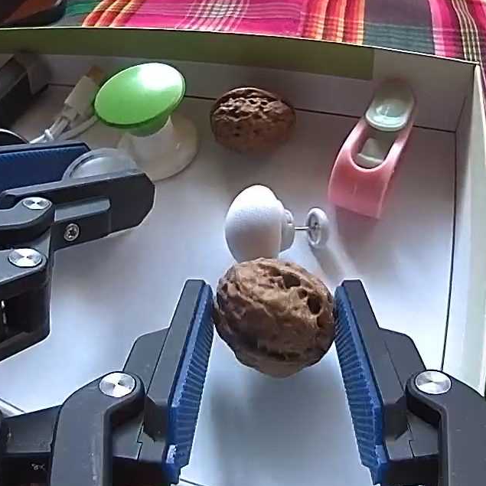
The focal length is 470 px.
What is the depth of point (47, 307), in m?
0.085
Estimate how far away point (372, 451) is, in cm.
6.9
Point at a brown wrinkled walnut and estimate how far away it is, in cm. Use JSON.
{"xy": [273, 313], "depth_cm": 10.3}
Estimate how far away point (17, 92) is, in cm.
19.5
